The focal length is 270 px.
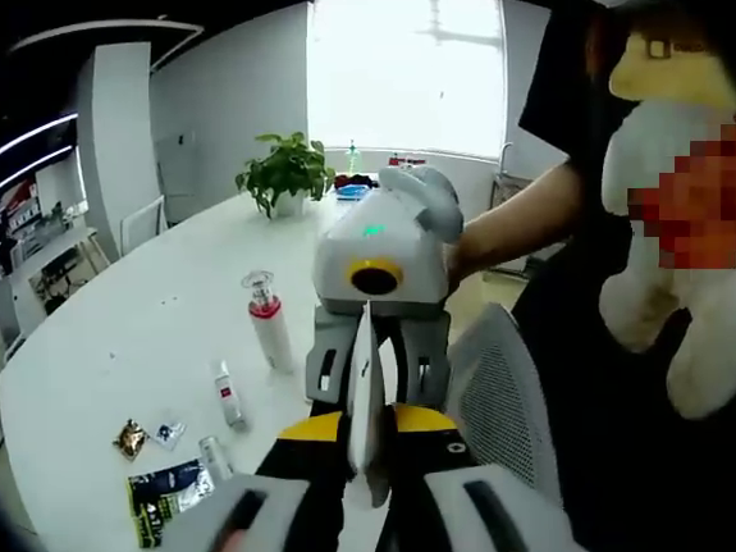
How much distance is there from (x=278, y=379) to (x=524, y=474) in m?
0.359

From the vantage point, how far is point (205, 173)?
262.6cm

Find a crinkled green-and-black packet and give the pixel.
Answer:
[165,488]

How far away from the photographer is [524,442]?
0.594 ft

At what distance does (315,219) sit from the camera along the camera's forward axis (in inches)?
39.51

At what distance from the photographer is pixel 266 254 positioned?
2.478 ft

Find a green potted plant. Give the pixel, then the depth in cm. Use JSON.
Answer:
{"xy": [287, 170], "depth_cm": 90.4}

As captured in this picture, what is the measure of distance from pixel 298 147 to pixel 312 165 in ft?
0.397

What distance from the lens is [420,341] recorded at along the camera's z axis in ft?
0.528

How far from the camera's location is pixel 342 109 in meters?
2.143

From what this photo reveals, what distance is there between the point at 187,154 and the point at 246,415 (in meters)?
3.444

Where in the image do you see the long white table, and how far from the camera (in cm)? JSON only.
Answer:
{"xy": [140, 322], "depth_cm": 47.0}

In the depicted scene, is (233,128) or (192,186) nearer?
(233,128)

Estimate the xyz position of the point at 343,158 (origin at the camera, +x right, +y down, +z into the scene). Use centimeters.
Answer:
(-21.9, -108.1, 231.2)

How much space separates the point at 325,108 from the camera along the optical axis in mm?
2157

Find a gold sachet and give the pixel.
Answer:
(131,438)

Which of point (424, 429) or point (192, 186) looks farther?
point (192, 186)

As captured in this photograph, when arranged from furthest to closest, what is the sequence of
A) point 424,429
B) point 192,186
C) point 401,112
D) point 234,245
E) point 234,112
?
1. point 192,186
2. point 234,112
3. point 401,112
4. point 234,245
5. point 424,429

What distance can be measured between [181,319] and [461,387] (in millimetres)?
568

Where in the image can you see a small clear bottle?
(214, 456)

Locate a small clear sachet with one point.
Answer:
(169, 430)

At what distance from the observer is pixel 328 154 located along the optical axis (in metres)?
2.323

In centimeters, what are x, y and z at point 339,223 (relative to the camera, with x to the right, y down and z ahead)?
(-1.4, -2.7, 13.6)
